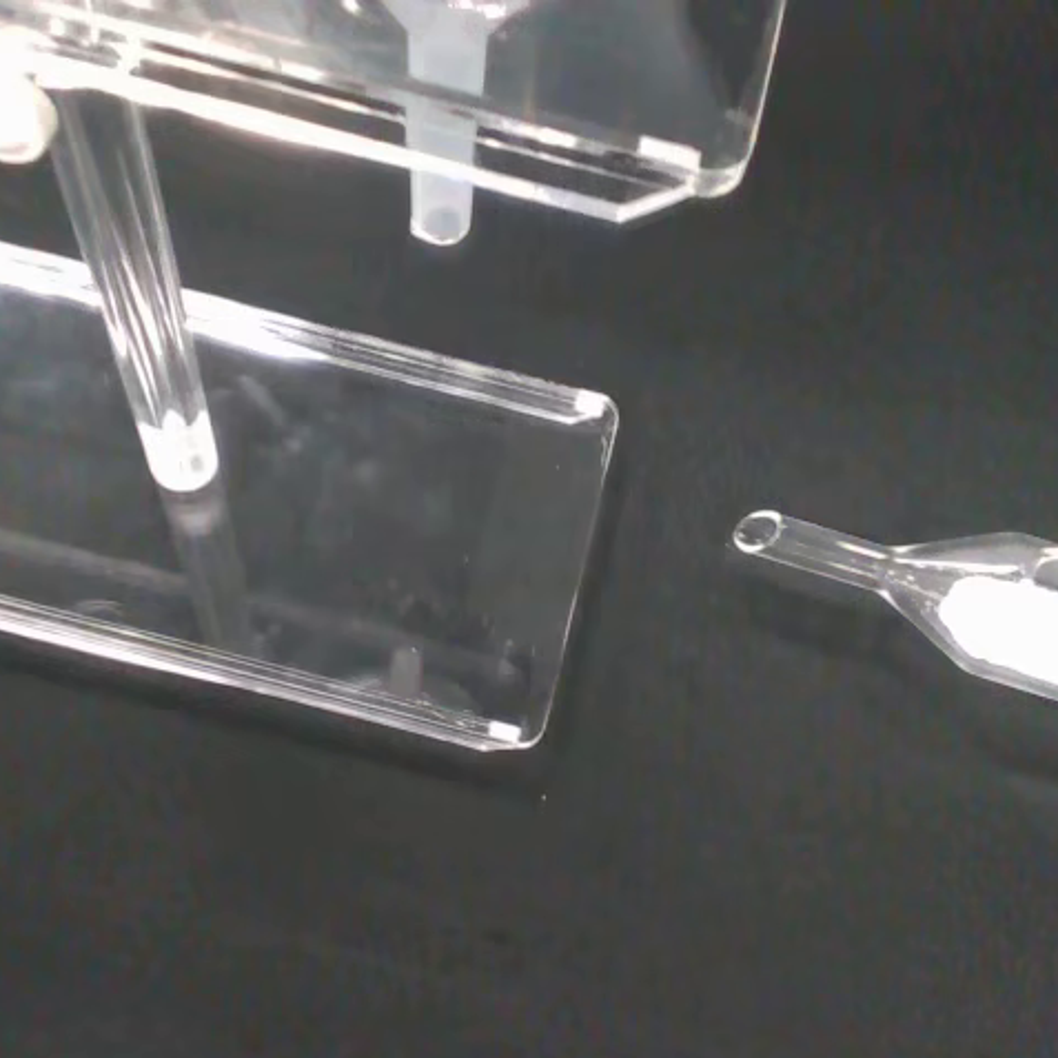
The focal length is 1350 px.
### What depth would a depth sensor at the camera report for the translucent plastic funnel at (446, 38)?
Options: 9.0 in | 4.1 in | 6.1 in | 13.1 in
6.1 in

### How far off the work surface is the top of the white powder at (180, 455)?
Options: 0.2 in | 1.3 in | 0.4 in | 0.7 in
1.3 in

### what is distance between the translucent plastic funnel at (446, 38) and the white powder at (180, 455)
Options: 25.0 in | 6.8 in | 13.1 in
6.8 in

